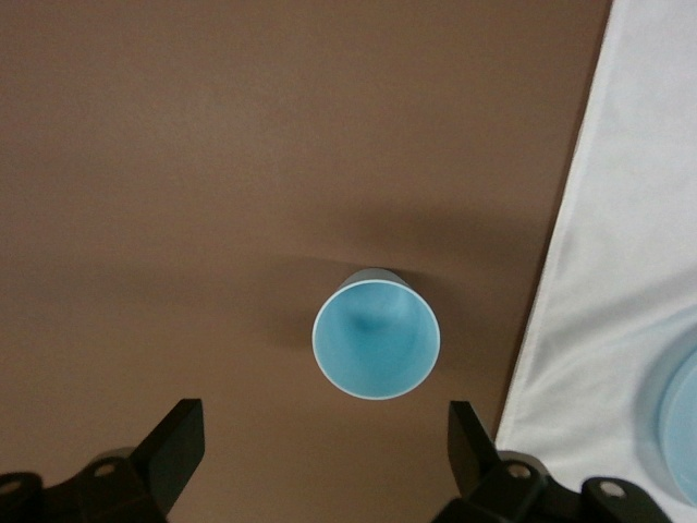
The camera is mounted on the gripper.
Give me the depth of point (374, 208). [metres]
roughly 0.319 metres

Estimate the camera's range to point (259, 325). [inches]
roughly 13.3 inches

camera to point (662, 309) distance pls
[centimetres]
roughly 32.8 centimetres

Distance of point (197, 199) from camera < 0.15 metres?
no

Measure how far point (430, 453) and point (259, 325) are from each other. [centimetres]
roughly 18.0 centimetres

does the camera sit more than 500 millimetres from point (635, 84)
no

